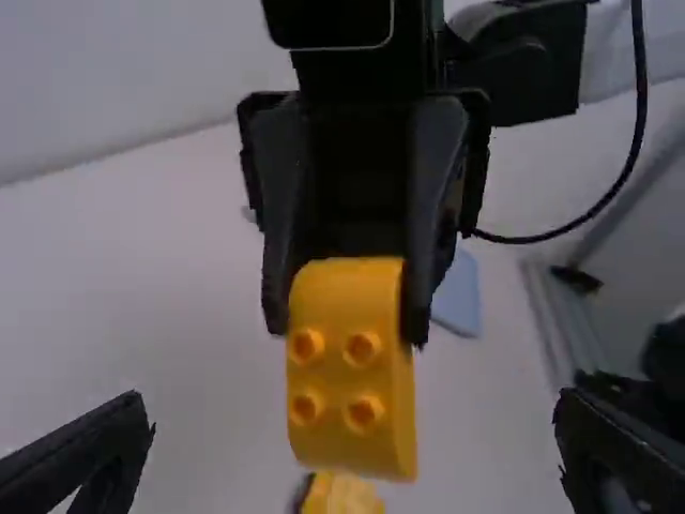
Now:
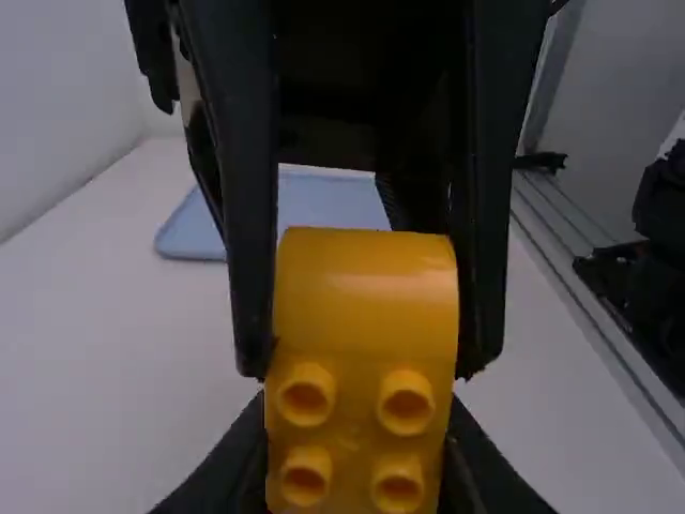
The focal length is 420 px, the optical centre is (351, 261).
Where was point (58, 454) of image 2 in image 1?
[128, 327]
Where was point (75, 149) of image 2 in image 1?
[198, 95]
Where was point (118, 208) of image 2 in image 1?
[213, 158]
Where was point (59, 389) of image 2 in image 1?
[138, 280]
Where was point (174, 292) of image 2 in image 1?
[241, 247]
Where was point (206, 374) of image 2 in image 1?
[249, 320]
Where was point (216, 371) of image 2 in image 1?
[257, 322]
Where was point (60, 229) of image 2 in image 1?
[164, 155]
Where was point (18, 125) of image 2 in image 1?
[173, 61]
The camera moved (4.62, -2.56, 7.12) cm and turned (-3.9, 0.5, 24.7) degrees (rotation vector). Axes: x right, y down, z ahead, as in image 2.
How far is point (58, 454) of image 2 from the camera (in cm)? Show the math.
In image 1: (128, 327)
Lens distortion: small
Corrected for the turn = (128, 327) rotated by (3.9, -0.5, -24.7) degrees = (168, 386)
Parallax in x = 168 − 58 = 110 px
Pixels from centre = 168 − 351 = -183 px
Depth = (focal length × move right − pixels from centre × move ahead) ÷ parallax = (420 × 4.62 − (-183) × 7.12) ÷ 110 = (1940.4 − (-1302.96)) ÷ 110 = 3243.36 ÷ 110 = 29.5 cm
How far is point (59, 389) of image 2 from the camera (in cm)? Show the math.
In image 1: (138, 280)
Lens distortion: small
Corrected for the turn = (138, 280) rotated by (3.9, -0.5, -24.7) degrees = (157, 340)
Parallax in x = 157 − 59 = 98 px
Pixels from centre = 157 − 351 = -194 px
Depth = (focal length × move right − pixels from centre × move ahead) ÷ parallax = (420 × 4.62 − (-194) × 7.12) ÷ 98 = (1940.4 − (-1381.28)) ÷ 98 = 3321.68 ÷ 98 = 33.9 cm
